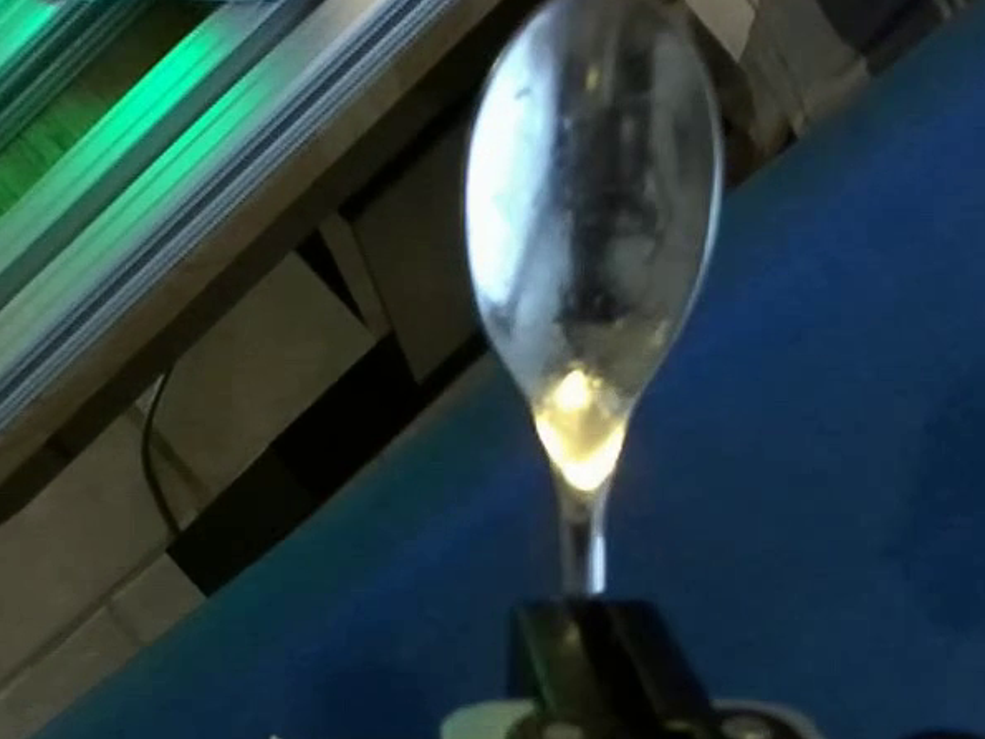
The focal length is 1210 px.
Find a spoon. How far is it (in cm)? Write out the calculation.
Position in the image: (593, 194)
Opposite edges: (475, 289), (697, 289)
Span in pixels = 697 - 475 = 222 px
Actual span: about 3.0 cm
Distance from the camera = focal length * actual span / span in pixels = 1210 * 3.0 / 222 = 16.4 cm
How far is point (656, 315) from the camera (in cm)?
16.7
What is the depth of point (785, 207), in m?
0.31
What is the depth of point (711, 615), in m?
0.31
